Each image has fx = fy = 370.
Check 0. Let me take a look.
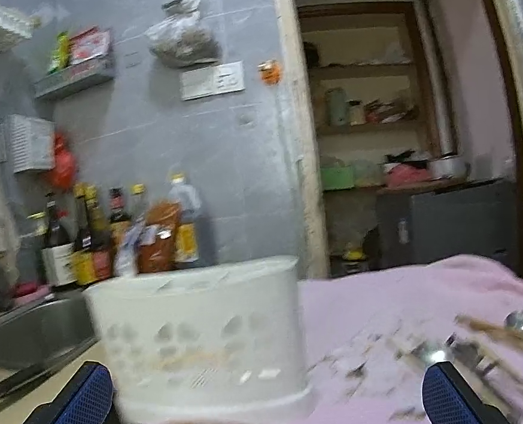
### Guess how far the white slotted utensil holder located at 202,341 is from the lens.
26.5 cm.

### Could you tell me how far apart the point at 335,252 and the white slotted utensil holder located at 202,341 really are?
206.9 cm.

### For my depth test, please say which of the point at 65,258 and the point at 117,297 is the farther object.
The point at 65,258.

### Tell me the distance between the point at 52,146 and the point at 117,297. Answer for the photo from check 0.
87.0 cm.

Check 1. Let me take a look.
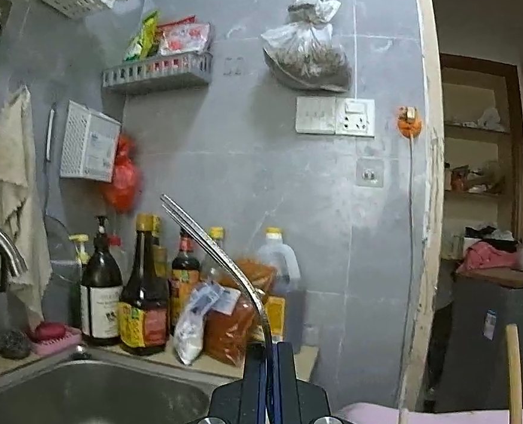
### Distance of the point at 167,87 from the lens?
85.6 cm.

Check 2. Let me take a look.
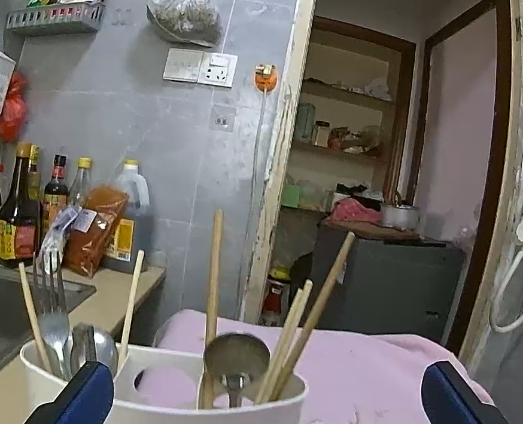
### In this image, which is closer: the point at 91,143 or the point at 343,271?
The point at 91,143.

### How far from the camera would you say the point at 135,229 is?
78.4 cm.

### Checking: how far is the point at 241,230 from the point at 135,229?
25.8 cm.

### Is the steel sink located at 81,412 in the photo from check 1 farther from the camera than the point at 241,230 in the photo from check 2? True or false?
False.

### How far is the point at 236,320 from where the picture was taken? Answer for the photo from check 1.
66.0 cm.

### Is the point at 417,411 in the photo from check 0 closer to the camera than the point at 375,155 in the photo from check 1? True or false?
True.

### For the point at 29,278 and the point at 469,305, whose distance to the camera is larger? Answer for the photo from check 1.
The point at 469,305.

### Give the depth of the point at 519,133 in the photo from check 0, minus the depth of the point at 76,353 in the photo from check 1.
33.8 cm.

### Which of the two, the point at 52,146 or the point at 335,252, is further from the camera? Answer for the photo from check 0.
The point at 335,252.

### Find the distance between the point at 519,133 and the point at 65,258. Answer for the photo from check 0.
137.6 cm.

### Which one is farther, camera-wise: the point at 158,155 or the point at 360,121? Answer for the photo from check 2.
The point at 360,121.

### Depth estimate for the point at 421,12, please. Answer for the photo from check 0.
196.0 cm.

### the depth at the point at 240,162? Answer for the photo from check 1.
82.8 cm.

